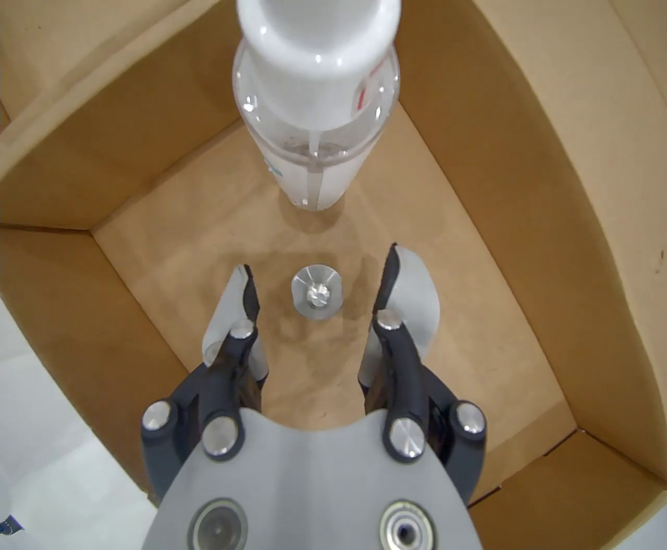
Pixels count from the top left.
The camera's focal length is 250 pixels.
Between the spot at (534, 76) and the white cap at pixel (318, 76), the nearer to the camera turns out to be the white cap at pixel (318, 76).
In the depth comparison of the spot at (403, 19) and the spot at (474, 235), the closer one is the spot at (403, 19).
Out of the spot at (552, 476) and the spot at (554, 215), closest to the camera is the spot at (554, 215).
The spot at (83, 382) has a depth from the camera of 99 mm.
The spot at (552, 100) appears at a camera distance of 87 mm.
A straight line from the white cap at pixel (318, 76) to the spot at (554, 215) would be 123 mm long.
